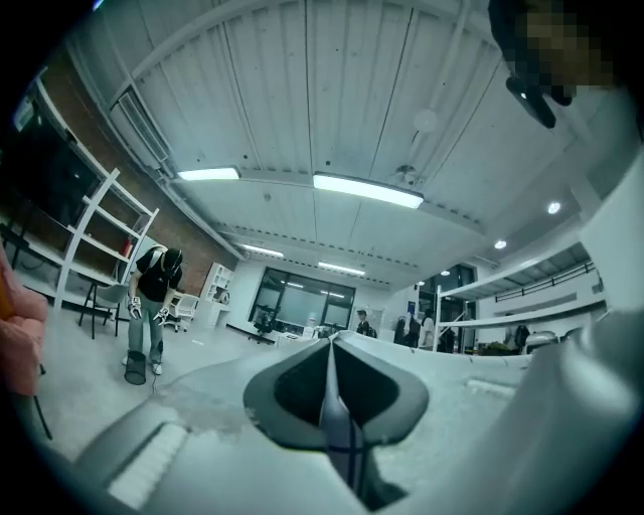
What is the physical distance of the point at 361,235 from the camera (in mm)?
2848

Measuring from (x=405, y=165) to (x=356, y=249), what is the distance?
2.396 m

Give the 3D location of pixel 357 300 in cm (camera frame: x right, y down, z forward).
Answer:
(101.1, 123.8, 496.1)

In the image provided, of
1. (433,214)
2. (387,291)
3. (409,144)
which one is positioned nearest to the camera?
(409,144)

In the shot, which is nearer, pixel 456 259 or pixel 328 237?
pixel 456 259

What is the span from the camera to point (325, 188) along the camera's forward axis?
1524 mm

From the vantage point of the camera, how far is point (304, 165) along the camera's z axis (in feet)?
5.500

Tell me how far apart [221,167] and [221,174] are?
110 millimetres

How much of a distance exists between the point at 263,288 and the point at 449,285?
7624 mm

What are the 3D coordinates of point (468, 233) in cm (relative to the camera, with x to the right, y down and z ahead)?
(228.4, -48.2, 192.1)

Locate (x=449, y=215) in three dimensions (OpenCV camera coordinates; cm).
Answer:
(163.6, -64.3, 167.5)

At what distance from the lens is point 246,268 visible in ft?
17.042

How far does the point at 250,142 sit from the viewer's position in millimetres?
1439

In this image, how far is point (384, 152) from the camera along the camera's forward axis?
1.303m

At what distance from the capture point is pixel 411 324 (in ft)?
14.364

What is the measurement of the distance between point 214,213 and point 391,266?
15.134 ft

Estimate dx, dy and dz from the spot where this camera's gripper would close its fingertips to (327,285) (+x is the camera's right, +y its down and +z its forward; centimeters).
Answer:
(-0.7, 71.9, 521.2)

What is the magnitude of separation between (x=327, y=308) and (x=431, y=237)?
3811 mm

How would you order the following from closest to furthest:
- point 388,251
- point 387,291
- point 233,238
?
1. point 388,251
2. point 233,238
3. point 387,291

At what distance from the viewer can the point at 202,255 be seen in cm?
357.6

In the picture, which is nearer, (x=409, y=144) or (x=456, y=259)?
(x=409, y=144)

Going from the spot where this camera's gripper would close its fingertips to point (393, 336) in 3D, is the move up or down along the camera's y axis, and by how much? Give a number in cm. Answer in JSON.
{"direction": "down", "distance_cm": 225.4}

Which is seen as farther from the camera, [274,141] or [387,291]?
[387,291]

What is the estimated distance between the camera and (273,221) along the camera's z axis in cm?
310.7

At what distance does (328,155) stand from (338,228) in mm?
1450

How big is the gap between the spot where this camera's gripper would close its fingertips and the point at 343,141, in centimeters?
177.6

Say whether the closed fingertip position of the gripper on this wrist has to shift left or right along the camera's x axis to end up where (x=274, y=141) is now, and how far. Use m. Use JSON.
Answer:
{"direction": "left", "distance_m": 0.618}
